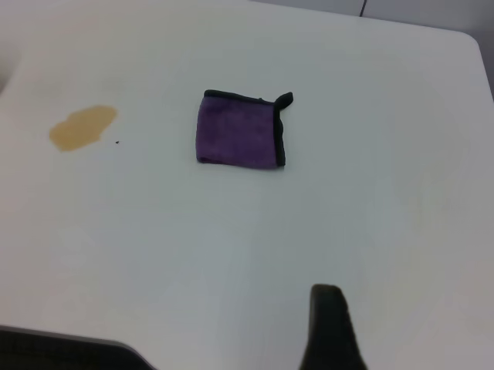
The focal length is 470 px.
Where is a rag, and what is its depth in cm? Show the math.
Pixel: (239, 130)
Edges: (197, 124), (283, 131)
Apparent span = sqrt((283 - 197)**2 + (131 - 124)**2) = 86 px
Physical span ~ 11.2 cm
Distance = focal length * physical span / apparent span = 470 * 11.2 / 86 = 61.2 cm
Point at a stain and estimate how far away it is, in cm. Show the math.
Pixel: (82, 127)
Edges: (52, 141), (117, 112)
Apparent span = sqrt((117 - 52)**2 + (141 - 112)**2) = 71 px
Physical span ~ 9.0 cm
Distance = focal length * physical span / apparent span = 470 * 9.0 / 71 = 59.6 cm
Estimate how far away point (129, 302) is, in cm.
48.3
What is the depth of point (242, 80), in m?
0.68
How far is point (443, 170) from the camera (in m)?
0.61
